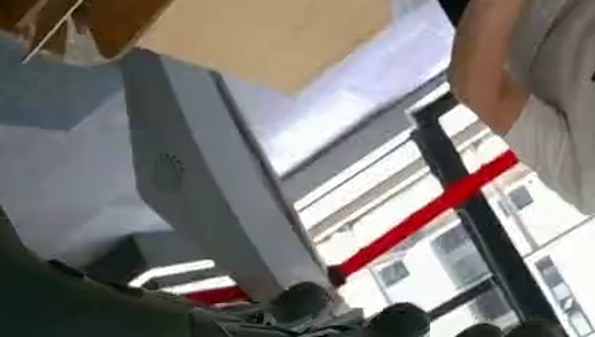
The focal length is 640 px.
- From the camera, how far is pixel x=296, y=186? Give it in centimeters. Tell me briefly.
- From the lens, pixel x=296, y=186 is about 386.7 centimeters away.
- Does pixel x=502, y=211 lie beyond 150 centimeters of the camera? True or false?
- true
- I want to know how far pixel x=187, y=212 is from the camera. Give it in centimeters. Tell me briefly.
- The depth of pixel x=187, y=212 is 149.7 centimeters.
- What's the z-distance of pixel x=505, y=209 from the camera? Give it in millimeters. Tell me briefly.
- The camera is separated from pixel x=505, y=209 by 3572 millimeters.
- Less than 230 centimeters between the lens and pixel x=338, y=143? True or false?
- false
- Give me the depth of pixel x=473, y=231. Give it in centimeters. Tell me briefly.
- In this image, the depth of pixel x=473, y=231 is roughly 359.3 centimeters.
